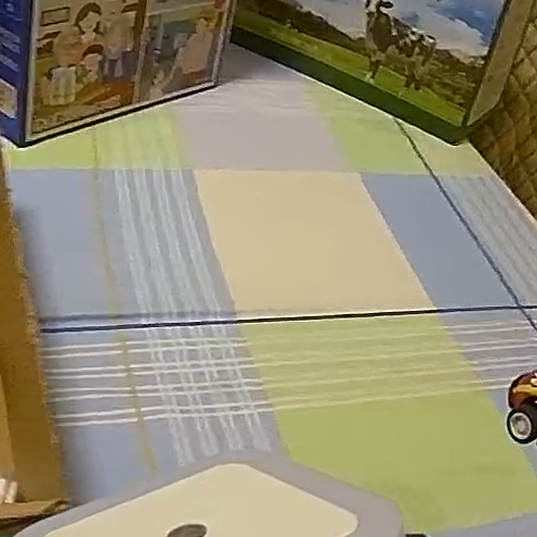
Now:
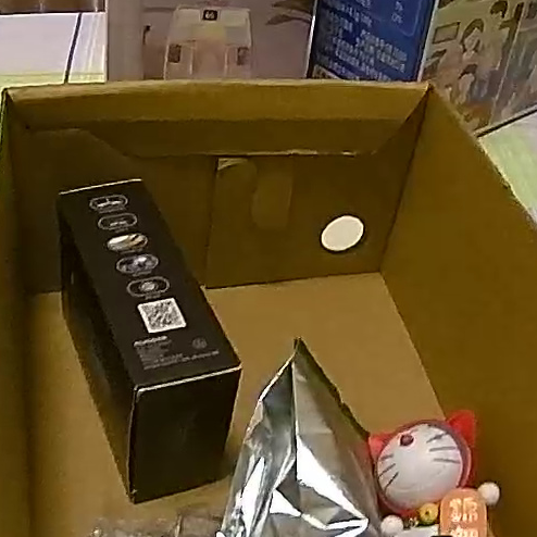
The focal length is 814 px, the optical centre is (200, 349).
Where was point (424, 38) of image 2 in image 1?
[31, 22]
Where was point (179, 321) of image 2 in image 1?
out of view
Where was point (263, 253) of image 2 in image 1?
out of view
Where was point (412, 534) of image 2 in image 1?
out of view
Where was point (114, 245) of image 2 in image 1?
out of view
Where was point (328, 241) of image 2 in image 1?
out of view
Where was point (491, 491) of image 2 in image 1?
out of view
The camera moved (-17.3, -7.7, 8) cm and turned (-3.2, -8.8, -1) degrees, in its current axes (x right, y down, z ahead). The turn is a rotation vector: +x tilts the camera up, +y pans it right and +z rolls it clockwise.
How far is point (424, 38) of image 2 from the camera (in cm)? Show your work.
Match in image 1: (31, 22)
Lens distortion: too large to triangulate
Depth ≈ 46.3 cm
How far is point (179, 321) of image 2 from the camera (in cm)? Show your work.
Match in image 1: out of view, so can't triangulate
Depth ≈ 32.5 cm
